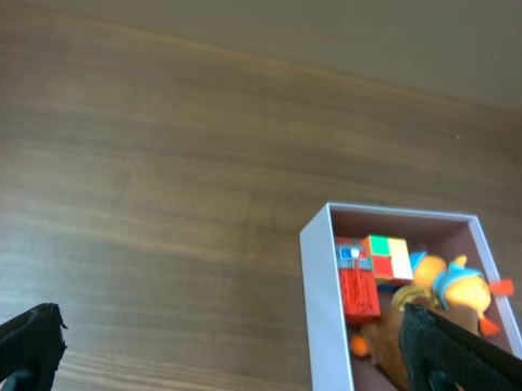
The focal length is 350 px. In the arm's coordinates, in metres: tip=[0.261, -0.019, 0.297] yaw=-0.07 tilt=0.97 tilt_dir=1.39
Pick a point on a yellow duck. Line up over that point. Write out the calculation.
Yellow duck: pixel (456, 281)
Going straight down, the gripper lands at: (181, 372)
Error right in the picture ≈ 0.285 m
Error up in the picture ≈ 0.089 m
Picture right, in the arm's axes = (cos(yaw), sin(yaw)) = (cos(-0.07), sin(-0.07)) = (0.998, -0.070)
Picture up, in the arm's axes = (-sin(yaw), cos(yaw)) = (0.070, 0.998)
Move = error right × picture right + error up × picture up = 0.285 × (0.998, -0.070) + 0.089 × (0.070, 0.998) = (0.291, 0.069) m
Goal = tip + move = (0.261, -0.019) + (0.291, 0.069) = (0.552, 0.050) m
Length of the move = √(0.291² + 0.069²) = 0.299 m
Lined up before moving (within 0.02 m)? 0.299 ≥ 0.02, so no
